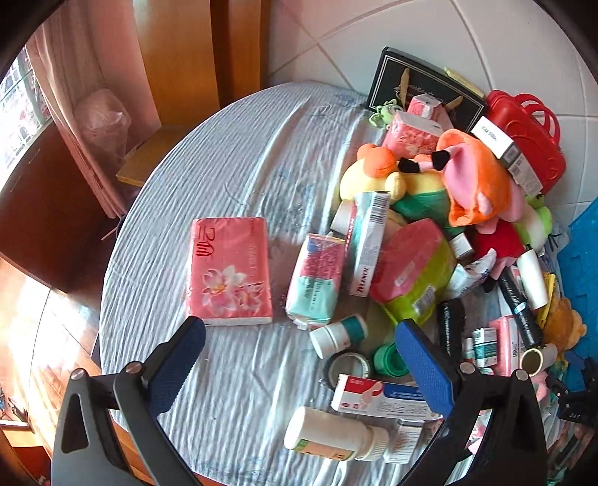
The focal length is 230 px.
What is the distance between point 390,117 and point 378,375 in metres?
0.508

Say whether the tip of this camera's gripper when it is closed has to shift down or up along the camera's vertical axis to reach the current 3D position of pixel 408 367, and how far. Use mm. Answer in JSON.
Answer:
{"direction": "down", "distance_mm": 19}

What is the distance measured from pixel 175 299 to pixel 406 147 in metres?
0.407

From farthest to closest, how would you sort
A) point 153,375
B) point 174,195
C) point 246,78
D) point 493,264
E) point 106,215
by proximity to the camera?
1. point 106,215
2. point 246,78
3. point 174,195
4. point 493,264
5. point 153,375

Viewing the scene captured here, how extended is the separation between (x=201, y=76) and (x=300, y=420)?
784 millimetres

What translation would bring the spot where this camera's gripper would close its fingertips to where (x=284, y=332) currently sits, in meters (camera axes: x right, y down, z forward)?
(-0.016, 0.057, 0.123)

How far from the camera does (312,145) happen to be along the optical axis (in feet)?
1.298

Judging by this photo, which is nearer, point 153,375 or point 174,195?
point 153,375

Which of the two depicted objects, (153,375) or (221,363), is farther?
(221,363)

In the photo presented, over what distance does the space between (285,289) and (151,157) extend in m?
0.691

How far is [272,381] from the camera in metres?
0.228

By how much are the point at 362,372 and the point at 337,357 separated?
0.138ft

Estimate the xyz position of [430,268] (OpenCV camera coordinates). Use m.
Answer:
(0.160, 0.019, 0.246)

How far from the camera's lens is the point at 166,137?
0.657m

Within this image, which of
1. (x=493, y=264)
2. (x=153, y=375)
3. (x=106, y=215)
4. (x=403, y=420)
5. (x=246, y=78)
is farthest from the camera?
(x=106, y=215)

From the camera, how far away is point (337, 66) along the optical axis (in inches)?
19.45

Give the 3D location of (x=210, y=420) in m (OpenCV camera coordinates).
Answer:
(-0.101, 0.192, 0.198)

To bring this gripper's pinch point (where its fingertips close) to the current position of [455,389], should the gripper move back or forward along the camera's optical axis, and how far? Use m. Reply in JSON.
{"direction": "back", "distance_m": 0.075}

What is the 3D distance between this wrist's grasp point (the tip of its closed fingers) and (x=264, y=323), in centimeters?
12.5

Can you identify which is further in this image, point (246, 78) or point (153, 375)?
point (246, 78)

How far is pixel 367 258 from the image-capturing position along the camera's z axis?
216 millimetres

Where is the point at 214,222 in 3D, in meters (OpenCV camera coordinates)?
(-0.094, -0.035, 0.245)

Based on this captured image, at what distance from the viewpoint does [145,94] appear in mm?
610

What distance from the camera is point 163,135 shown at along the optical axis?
26.14 inches

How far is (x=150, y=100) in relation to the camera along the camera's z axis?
632mm

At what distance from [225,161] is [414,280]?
342mm

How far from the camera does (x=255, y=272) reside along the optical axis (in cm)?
22.6
